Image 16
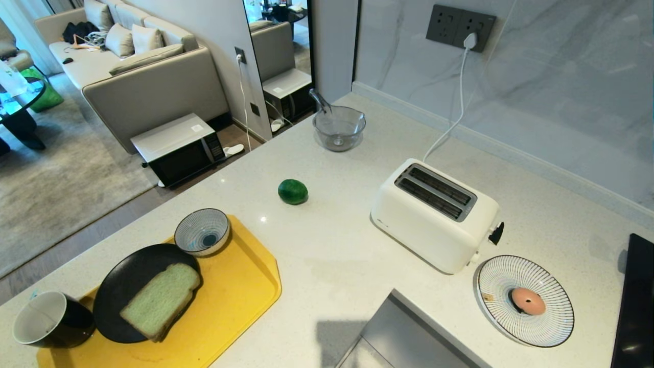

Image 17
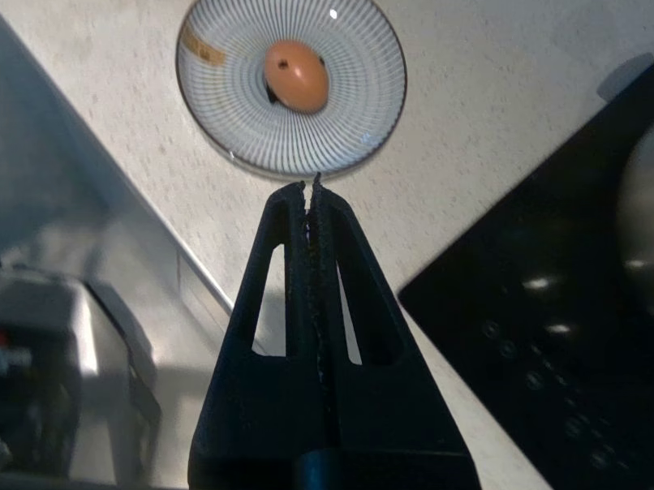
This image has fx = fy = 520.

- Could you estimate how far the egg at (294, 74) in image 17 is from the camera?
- The camera is separated from the egg at (294, 74) in image 17 by 38.4 centimetres.
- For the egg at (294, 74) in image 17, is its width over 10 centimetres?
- No.
